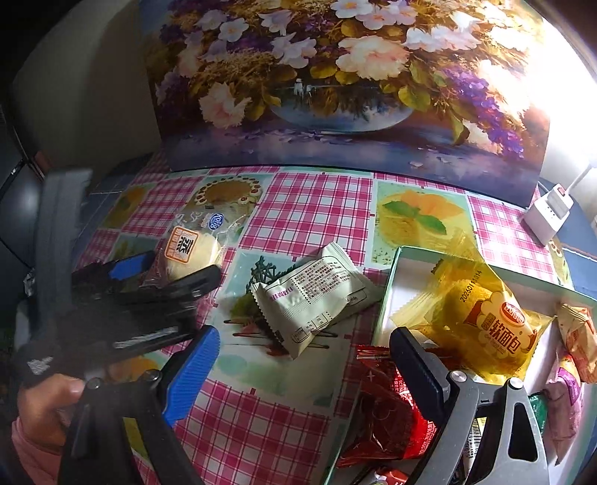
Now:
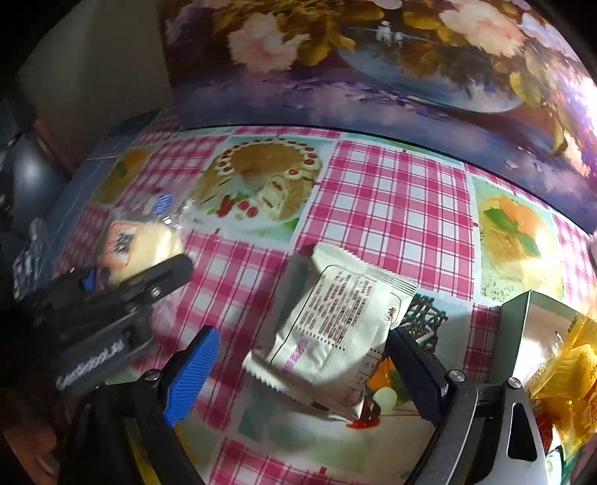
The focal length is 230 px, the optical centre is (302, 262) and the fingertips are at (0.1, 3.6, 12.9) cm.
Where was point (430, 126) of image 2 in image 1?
[342, 150]
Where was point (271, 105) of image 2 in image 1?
[232, 152]
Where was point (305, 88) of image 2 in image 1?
[253, 138]
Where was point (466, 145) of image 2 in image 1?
[372, 158]
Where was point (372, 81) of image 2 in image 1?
[294, 127]
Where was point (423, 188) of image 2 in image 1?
[331, 197]
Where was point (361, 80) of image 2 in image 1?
[288, 127]
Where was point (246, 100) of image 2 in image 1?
[216, 150]
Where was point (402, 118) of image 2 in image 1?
[320, 149]
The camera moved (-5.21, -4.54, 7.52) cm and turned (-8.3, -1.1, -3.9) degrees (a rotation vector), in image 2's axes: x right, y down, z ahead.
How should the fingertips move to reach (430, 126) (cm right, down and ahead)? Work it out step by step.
In image 1: (342, 150)
Lens distortion: too large to triangulate
Estimated depth ≈ 15.5 cm
Right of the camera ≈ 11.5 cm
Down from the camera ≈ -12.1 cm
Offset = (right, down, depth) − fingertips = (11.5, -12.1, 15.5) − (0.1, 3.6, 12.9) = (11.4, -15.7, 2.6) cm
Between the fingers? no
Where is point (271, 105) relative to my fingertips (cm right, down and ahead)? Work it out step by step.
In image 1: (232, 152)
Lens distortion: too large to triangulate
Estimated depth ≈ 19.8 cm
Right of the camera ≈ -3.2 cm
Down from the camera ≈ -16.4 cm
Offset = (right, down, depth) − fingertips = (-3.2, -16.4, 19.8) − (0.1, 3.6, 12.9) = (-3.3, -20.0, 6.9) cm
Between the fingers? no
